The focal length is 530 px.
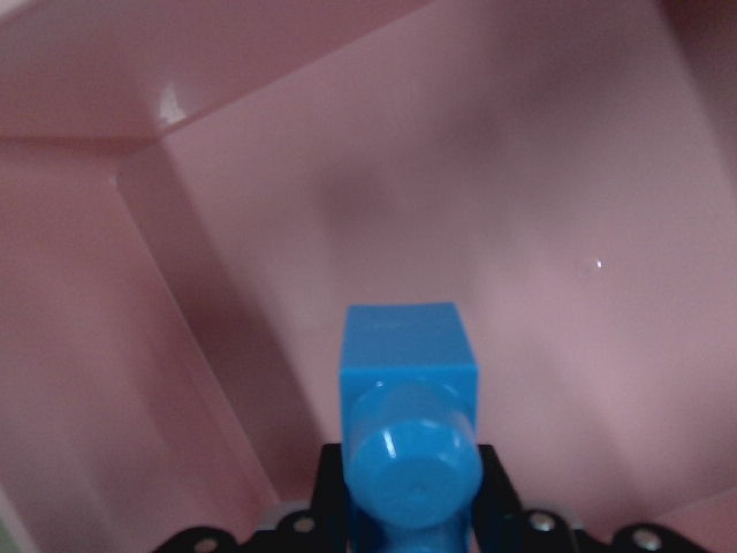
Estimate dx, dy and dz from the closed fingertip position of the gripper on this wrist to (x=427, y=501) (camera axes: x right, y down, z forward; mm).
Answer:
(0, -8, -42)

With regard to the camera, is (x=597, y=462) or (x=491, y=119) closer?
(x=491, y=119)

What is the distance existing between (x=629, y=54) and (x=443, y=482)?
161 mm

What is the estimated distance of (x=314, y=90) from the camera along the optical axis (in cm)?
19.6

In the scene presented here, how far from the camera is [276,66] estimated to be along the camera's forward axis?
0.186 meters

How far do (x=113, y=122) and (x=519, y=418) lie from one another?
18.4 centimetres

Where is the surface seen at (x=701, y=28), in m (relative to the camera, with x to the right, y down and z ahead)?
(0.115, -0.087, 0.186)

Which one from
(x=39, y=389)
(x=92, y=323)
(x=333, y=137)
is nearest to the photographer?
(x=39, y=389)

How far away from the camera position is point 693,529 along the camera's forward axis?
8.15 inches

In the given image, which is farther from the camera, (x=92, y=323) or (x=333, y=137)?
(x=333, y=137)

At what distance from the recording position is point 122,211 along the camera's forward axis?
207 mm

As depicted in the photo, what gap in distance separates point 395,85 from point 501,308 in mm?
93

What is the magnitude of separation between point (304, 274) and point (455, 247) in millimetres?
59

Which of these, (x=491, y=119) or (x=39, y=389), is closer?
(x=39, y=389)

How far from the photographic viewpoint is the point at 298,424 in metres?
0.220

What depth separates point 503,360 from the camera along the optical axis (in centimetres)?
21.1

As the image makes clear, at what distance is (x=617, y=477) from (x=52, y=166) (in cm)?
24.2

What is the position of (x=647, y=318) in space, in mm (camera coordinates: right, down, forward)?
(106, 17, 205)

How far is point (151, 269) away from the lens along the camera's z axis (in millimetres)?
209

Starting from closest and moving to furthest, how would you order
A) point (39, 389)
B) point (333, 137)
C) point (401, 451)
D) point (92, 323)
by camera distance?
point (401, 451)
point (39, 389)
point (92, 323)
point (333, 137)

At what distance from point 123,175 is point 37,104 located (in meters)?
0.070

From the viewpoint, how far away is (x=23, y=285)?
154mm

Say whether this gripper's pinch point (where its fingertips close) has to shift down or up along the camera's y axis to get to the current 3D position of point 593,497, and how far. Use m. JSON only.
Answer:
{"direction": "down", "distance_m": 0.033}

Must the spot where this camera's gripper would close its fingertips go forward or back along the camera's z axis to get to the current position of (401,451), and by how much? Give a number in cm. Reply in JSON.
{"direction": "back", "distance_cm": 4.5}

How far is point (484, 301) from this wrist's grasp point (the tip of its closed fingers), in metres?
0.074

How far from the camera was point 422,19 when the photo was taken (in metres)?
0.190

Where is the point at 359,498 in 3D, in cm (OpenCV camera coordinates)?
(-0.3, 5.0, 11.9)
